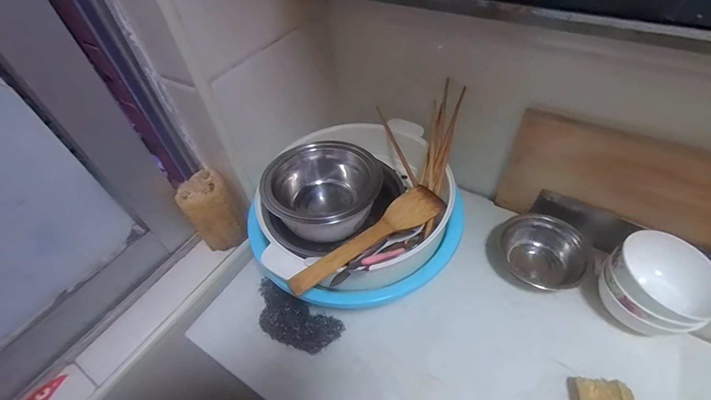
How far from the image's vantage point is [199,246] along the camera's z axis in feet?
2.070

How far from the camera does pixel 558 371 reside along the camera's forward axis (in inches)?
18.40

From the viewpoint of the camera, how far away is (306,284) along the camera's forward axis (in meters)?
0.410

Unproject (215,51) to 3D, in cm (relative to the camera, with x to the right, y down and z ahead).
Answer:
(-17.8, -18.9, 45.2)

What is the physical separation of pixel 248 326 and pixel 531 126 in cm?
52.0

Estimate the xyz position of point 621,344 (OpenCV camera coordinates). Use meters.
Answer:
(0.365, 0.198, 0.487)

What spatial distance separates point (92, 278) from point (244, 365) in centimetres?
24.9

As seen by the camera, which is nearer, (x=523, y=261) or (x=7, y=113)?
(x=7, y=113)

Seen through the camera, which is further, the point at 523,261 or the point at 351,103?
the point at 351,103

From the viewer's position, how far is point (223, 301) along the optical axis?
1.872 ft

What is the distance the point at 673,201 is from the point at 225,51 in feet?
2.046

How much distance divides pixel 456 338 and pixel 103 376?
0.502m

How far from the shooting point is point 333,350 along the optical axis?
50.5 centimetres

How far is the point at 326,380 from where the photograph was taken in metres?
0.482

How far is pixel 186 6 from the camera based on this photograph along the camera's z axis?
39.5 centimetres

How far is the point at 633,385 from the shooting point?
0.451 meters

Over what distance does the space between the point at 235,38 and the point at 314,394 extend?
1.582 feet

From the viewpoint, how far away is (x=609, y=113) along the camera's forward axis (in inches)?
23.27

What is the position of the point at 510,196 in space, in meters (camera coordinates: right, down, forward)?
(0.269, -0.005, 0.616)

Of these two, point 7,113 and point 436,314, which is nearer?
point 7,113

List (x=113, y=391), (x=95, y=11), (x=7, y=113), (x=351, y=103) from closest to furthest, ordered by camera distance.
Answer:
(x=7, y=113), (x=95, y=11), (x=113, y=391), (x=351, y=103)

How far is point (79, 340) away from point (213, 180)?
29.4 centimetres

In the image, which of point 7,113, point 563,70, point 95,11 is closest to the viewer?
point 7,113
